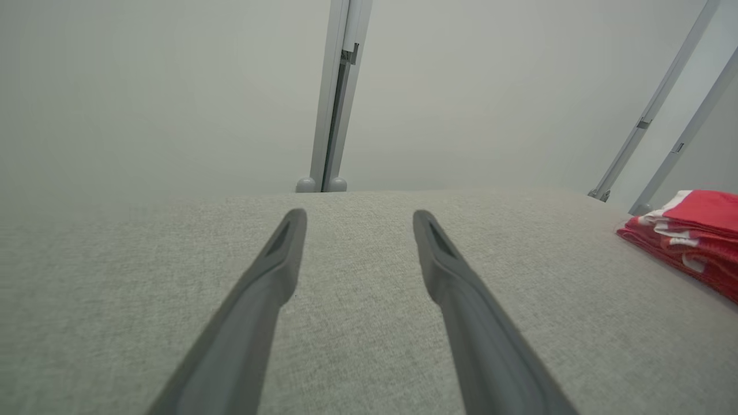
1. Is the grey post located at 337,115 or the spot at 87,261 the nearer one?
the spot at 87,261
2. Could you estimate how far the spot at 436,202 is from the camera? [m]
0.326 m
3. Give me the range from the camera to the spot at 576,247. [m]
0.280 m
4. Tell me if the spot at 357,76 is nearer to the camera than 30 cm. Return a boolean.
false
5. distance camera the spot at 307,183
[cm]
57.8 cm
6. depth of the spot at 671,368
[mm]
163 mm
